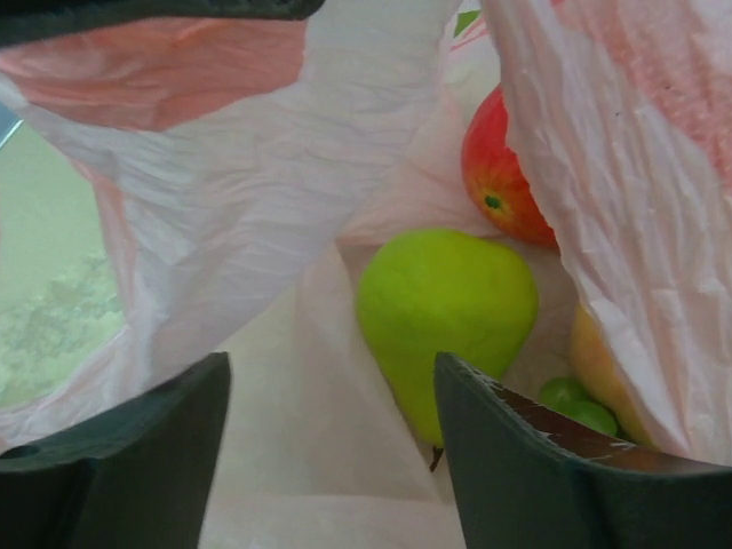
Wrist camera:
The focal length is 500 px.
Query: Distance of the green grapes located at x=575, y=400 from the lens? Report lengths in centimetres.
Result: 20.7 centimetres
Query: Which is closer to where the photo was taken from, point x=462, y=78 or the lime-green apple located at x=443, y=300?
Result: The lime-green apple located at x=443, y=300
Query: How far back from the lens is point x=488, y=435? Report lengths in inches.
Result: 3.8 inches
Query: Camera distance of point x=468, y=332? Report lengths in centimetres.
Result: 20.7 centimetres
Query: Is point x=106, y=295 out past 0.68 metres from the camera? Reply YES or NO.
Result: NO
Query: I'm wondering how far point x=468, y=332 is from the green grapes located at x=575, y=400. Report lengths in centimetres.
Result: 5.2 centimetres
